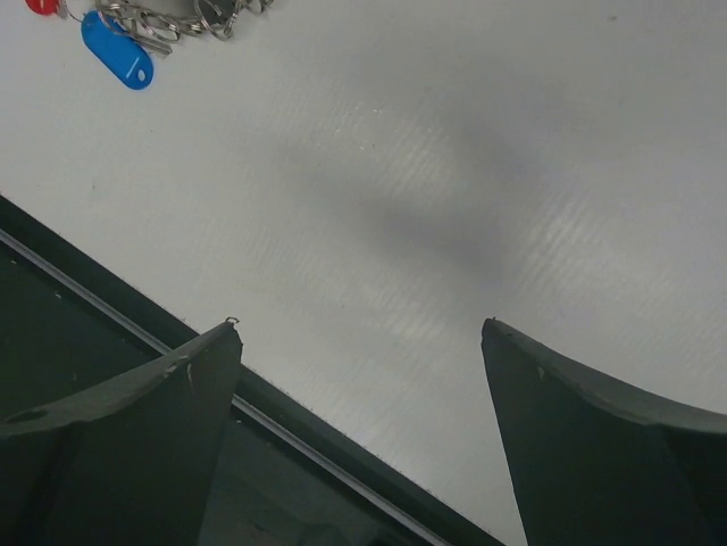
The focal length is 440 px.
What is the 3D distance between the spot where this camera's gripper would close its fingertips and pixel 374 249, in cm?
9.9

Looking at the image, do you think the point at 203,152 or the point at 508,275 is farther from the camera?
the point at 203,152

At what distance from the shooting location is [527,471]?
0.364 feet

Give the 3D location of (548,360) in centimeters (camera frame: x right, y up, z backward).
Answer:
(4.4, -1.9, -10.5)

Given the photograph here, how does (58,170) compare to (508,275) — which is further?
(58,170)

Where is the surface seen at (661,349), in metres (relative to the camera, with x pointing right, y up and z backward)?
(0.149, -0.035, -0.221)

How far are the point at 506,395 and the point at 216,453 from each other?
8.5 cm

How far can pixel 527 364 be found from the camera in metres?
0.110

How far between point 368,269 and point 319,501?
0.527 ft

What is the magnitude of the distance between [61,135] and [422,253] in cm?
23.3

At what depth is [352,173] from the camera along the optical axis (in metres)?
0.236

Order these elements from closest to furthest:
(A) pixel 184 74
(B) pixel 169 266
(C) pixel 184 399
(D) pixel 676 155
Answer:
(C) pixel 184 399, (D) pixel 676 155, (A) pixel 184 74, (B) pixel 169 266

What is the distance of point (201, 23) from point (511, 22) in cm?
15.9

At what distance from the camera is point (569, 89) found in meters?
0.203

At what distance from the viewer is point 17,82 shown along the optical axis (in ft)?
0.884

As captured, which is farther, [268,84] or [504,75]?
[268,84]

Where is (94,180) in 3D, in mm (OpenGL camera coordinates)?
(-168, 62, -273)

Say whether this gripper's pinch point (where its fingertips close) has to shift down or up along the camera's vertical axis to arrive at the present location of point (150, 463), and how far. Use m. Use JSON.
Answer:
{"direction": "down", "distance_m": 0.019}

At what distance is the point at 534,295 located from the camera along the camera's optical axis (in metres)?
0.229

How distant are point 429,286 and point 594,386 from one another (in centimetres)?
15.2

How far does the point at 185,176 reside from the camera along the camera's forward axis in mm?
258

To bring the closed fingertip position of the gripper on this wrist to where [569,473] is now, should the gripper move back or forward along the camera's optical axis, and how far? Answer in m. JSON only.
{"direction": "back", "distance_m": 0.062}

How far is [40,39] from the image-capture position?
259mm

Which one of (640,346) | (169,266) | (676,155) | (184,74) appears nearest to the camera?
(676,155)

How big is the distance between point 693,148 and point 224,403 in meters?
0.223

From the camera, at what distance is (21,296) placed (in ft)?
1.008

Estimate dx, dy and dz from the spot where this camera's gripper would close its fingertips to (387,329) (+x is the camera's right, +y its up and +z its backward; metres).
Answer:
(0.014, -0.011, -0.102)
